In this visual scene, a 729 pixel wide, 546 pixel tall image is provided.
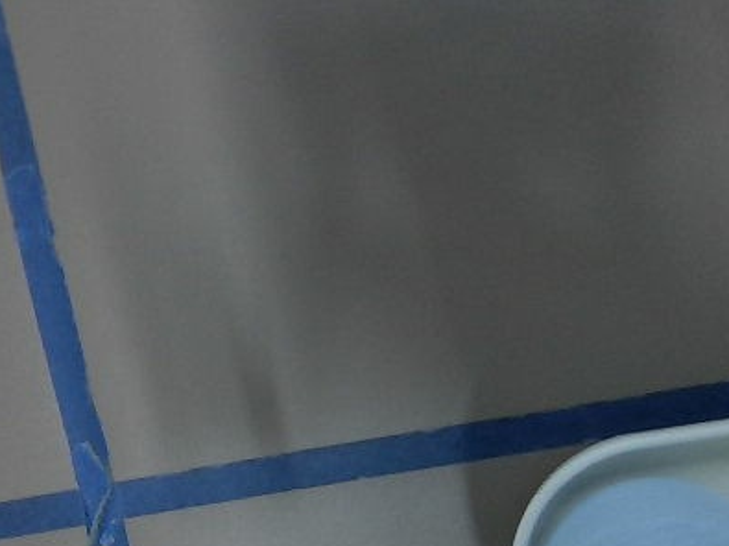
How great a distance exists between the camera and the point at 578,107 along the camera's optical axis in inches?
7.99

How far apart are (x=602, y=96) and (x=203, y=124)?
9.5cm

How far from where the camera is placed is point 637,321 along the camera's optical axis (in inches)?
8.03

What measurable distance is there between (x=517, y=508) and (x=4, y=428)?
0.437 ft

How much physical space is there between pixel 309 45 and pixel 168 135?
0.040m

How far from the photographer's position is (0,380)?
0.732 feet

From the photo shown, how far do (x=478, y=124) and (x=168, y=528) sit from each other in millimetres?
129

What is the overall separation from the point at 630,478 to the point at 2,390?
0.524 feet

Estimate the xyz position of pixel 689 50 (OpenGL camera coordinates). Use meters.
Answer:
(0.075, 0.052, -0.199)

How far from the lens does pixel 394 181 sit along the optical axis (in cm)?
20.9

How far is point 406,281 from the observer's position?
0.688ft

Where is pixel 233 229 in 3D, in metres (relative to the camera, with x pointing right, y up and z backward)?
(-0.032, 0.010, -0.214)

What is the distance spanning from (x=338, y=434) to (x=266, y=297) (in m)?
0.039

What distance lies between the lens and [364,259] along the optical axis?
0.691 feet

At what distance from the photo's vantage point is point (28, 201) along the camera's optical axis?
0.720 ft

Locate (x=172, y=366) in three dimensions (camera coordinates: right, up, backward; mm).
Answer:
(-48, -24, -218)

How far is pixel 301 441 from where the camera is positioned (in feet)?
0.706

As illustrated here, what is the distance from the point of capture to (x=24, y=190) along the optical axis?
0.219 meters
